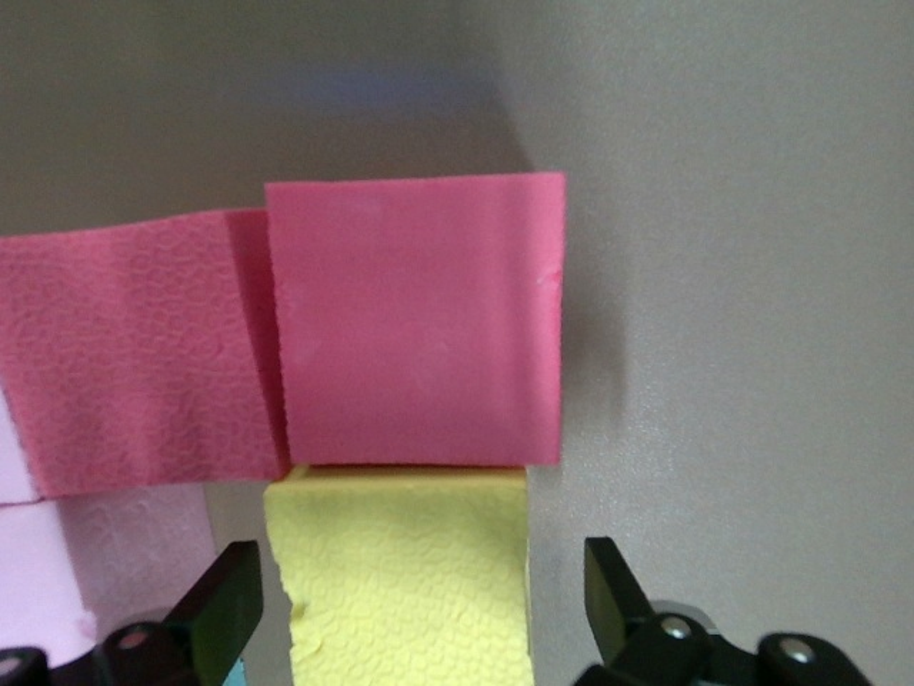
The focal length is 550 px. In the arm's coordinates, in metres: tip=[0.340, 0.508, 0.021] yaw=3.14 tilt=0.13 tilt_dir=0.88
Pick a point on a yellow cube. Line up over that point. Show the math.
Yellow cube: pixel (407, 580)
Spot straight below the gripper: (424, 546)
Error right in the image ≈ 0.003 m
Error up in the image ≈ 0.017 m (measured parallel to the ground, though from here the point appears below the landing spot)
Image right, in the arm's axes = (cos(yaw), sin(yaw)) = (cos(3.14), sin(3.14)) = (-1.000, 0.002)
Image up, in the arm's axes = (-sin(yaw), cos(yaw)) = (-0.002, -1.000)
Move = error right · image right + error up · image up = 0.003 · (-1.000, 0.002) + 0.017 · (-0.002, -1.000) = (-0.003, -0.017) m
Goal = tip + move = (0.340, 0.508) + (-0.003, -0.017) = (0.337, 0.491) m
Length of the move = √((-0.003)² + (-0.017)²) = 0.017 m
Lined up before the move (within 0.02 m)? 0.017 < 0.02, so yes
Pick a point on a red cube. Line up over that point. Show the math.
Red cube: pixel (413, 335)
Spot straight below the gripper: (424, 546)
Error right in the image ≈ 0.005 m
Error up in the image ≈ 0.072 m
Image right, in the arm's axes = (cos(yaw), sin(yaw)) = (cos(3.14), sin(3.14)) = (-1.000, 0.002)
Image up, in the arm's axes = (-sin(yaw), cos(yaw)) = (-0.002, -1.000)
Move = error right · image right + error up · image up = 0.005 · (-1.000, 0.002) + 0.072 · (-0.002, -1.000) = (-0.005, -0.072) m
Goal = tip + move = (0.340, 0.508) + (-0.005, -0.072) = (0.335, 0.436) m
Length of the move = √((-0.005)² + (-0.072)²) = 0.072 m
Lined up before the move (within 0.02 m)? 0.072 ≥ 0.02, so no
